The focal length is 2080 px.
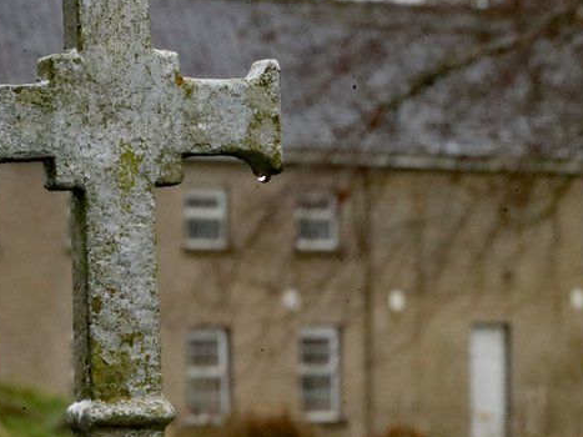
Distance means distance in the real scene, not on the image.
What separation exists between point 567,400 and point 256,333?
518 cm

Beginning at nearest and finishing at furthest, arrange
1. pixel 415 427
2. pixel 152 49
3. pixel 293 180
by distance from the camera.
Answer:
pixel 152 49, pixel 293 180, pixel 415 427

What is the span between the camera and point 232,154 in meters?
4.65

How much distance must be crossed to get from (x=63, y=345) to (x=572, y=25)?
17.4 m

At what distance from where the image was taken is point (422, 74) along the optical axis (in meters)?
14.6

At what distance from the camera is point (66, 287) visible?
3082cm

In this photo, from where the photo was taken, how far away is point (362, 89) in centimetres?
1438

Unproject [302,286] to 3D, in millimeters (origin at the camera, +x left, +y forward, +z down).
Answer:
(-82, 15160, 496)

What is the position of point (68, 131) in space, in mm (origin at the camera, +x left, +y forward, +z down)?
(474, 4418, -184)

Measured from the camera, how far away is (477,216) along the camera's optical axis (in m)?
34.1

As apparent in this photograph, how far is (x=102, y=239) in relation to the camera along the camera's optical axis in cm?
439

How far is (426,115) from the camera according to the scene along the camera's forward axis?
33.2 meters

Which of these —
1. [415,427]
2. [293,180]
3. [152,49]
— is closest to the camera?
[152,49]

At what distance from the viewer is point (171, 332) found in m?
31.1

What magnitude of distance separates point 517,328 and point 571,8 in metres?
20.4

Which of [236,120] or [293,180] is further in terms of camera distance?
[293,180]

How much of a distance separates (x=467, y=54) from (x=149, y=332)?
35.3ft

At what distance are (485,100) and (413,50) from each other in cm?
1351

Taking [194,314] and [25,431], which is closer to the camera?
[25,431]

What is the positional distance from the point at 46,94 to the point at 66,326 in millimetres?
26835

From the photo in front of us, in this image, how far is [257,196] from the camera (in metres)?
30.6

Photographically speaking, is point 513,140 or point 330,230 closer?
point 513,140

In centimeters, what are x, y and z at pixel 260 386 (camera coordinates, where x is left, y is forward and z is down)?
(48, 3214, 260)
